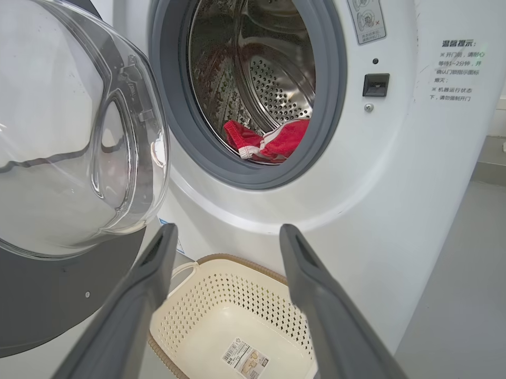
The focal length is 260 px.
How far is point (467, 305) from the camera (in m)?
0.52
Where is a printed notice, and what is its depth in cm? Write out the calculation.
Pixel: (460, 63)
Endpoints: (448, 102), (467, 39)
Size in the image = sqrt((467 - 448)**2 + (102 - 39)**2) = 66 px
True size ~ 4.7 cm
Distance = focal length * true size / size in the image = 260 * 4.7 / 66 = 18.5 cm
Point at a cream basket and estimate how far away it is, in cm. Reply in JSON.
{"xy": [228, 304], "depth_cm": 61.2}
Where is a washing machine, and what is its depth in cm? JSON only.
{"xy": [10, 243], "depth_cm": 23.0}
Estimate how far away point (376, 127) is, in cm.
27.4
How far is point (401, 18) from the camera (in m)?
0.21
